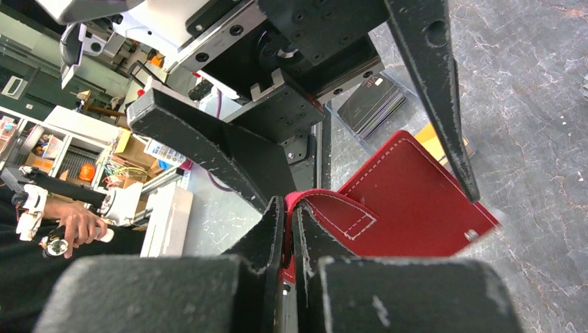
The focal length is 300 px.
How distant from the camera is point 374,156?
0.484 feet

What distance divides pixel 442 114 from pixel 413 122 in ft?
1.04

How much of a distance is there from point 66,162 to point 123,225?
2.89m

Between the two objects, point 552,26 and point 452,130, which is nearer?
point 452,130

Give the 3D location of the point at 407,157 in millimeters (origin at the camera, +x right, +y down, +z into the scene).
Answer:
(56, -5, 147)

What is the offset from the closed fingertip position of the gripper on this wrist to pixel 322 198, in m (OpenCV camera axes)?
(0.016, -0.002, 0.002)

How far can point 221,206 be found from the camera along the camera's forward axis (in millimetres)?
680

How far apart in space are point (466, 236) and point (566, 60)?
285 millimetres

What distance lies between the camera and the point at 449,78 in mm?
116

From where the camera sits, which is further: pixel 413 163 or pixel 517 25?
pixel 517 25

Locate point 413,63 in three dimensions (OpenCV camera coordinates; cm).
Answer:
(4.7, -4.0, 11.6)

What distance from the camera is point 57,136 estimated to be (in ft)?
10.45

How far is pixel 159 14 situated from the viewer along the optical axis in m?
0.12

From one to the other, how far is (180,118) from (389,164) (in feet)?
0.33

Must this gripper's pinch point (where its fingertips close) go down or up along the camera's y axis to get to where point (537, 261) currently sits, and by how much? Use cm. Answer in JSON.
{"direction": "down", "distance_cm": 6.9}

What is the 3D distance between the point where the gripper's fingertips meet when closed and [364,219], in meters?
0.04

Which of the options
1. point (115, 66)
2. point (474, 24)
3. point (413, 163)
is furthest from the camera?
point (115, 66)

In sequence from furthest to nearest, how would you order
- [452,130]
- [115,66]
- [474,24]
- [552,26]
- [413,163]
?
[115,66] → [474,24] → [552,26] → [413,163] → [452,130]

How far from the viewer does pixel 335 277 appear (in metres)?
0.03

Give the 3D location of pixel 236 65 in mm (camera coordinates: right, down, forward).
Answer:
(-29, -53, 156)

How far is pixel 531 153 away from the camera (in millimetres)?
307

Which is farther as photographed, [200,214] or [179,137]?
[200,214]

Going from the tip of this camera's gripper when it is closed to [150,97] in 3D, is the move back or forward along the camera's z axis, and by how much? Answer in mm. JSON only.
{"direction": "back", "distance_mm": 21}

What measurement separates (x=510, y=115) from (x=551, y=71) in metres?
0.06

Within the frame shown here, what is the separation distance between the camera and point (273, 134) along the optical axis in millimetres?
195

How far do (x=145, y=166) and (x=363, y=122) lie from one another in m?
3.29

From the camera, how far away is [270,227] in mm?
102
